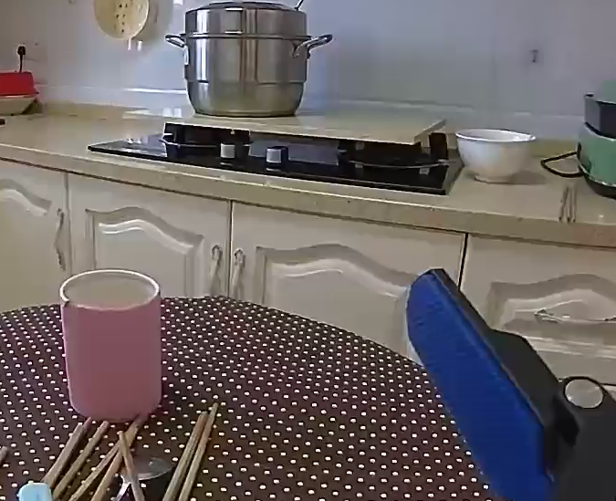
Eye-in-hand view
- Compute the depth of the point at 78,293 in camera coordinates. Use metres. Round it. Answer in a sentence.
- Relative to the camera, the point at 78,293 sits at a depth of 0.44 metres.
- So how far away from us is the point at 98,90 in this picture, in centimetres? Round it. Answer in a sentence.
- The depth of the point at 98,90 is 165 centimetres.
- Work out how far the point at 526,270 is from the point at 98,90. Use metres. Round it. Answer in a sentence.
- Measured point to point, the point at 526,270 and the point at 98,90 are 1.42 metres apart.
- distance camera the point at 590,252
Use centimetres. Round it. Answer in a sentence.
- From the lens, the point at 590,252 is about 74 centimetres away.
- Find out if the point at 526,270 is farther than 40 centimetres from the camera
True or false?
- True
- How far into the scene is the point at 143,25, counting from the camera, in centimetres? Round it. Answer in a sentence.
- The point at 143,25 lies at roughly 147 centimetres from the camera.
